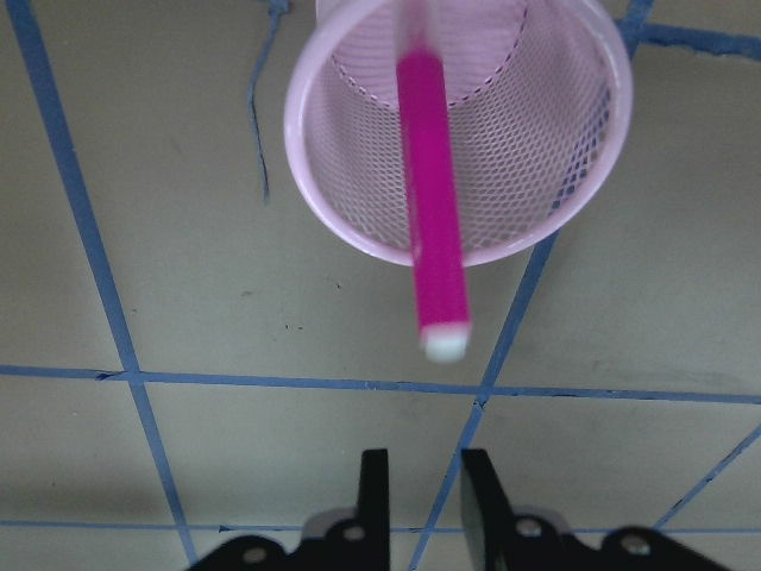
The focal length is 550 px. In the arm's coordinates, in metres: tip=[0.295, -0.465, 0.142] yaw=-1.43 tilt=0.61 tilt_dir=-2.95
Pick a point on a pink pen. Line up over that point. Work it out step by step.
Pink pen: pixel (429, 173)
Spot straight below the gripper: (391, 196)
Gap right in the image ≈ 0.007 m
Gap up in the image ≈ 0.066 m
Image right, in the arm's axes = (cos(yaw), sin(yaw)) = (cos(-1.43), sin(-1.43)) = (0.140, -0.990)
Image up, in the arm's axes = (-sin(yaw), cos(yaw)) = (0.990, 0.140)
Move = gap right * image right + gap up * image up = 0.007 * (0.140, -0.990) + 0.066 * (0.990, 0.140) = (0.066, 0.002) m
Target = tip + move = (0.295, -0.465) + (0.066, 0.002) = (0.361, -0.463) m
Length of the move = sqrt(0.066^2 + 0.002^2) = 0.066 m
Lined up before moving (within 0.02 m)? 0.066 >= 0.02, so no
